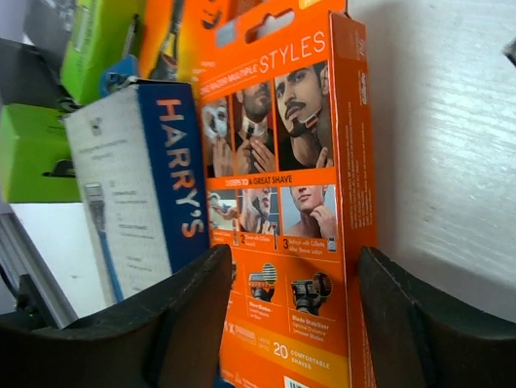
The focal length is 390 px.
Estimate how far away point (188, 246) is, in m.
0.20
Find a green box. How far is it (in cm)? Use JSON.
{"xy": [34, 170], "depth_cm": 25.5}
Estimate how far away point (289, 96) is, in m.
0.16
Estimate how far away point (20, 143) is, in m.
0.24
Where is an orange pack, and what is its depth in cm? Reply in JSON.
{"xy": [284, 119], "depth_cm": 16.0}
